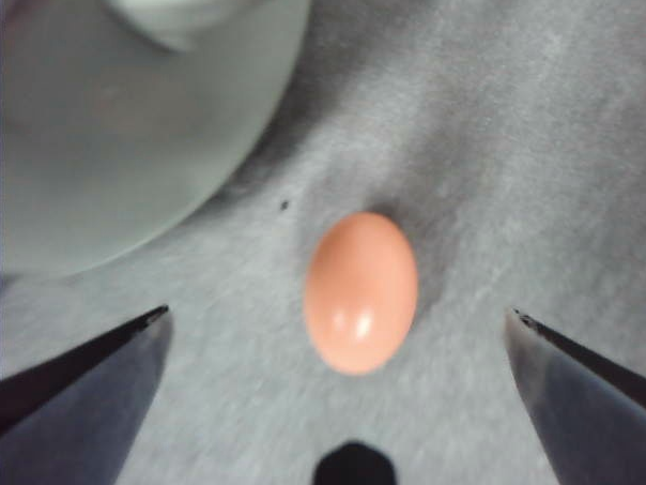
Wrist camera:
What is the forward (approach-axis) distance from the jaw tips to the egg?
Answer:
1.3 inches
What is the forward (approach-axis) distance from the jaw tips to the pot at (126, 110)?
Answer:
0.3 inches
teleop check: sideways distance from claw to the pot?
Answer:
Left 2.2 inches
Relative to my fingertips, how far to the side is the egg?
Answer:
Right 0.2 inches
